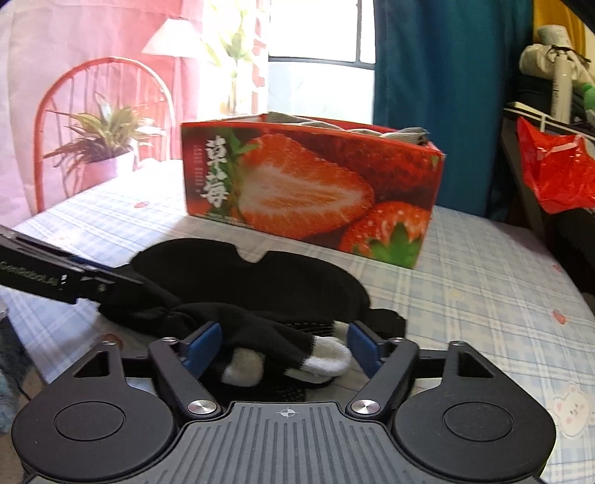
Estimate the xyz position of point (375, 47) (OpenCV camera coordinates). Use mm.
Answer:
(186, -432, 418)

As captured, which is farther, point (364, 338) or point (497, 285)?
point (497, 285)

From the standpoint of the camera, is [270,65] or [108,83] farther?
[270,65]

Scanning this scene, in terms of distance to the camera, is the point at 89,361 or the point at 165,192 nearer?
the point at 89,361

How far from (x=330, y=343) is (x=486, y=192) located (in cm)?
53.2

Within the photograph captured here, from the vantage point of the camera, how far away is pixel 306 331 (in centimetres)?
16.3

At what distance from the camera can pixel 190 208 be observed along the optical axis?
0.365 metres

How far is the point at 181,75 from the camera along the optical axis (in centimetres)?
62.5

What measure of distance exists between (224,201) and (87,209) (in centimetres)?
28.0

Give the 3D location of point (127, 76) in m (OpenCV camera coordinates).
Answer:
(-0.378, -0.443, 0.481)

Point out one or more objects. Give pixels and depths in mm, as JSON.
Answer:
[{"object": "potted plant", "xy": [100, 141], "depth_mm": 496}, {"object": "red chair", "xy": [90, 91], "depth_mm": 412}]

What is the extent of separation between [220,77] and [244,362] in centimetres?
92.9

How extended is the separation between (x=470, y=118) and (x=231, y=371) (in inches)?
22.34

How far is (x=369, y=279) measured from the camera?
26.4cm

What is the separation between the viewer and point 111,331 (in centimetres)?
18.6

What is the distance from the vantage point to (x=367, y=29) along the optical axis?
1.531 m

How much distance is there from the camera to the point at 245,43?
0.789 meters

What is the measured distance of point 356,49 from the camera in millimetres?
1635
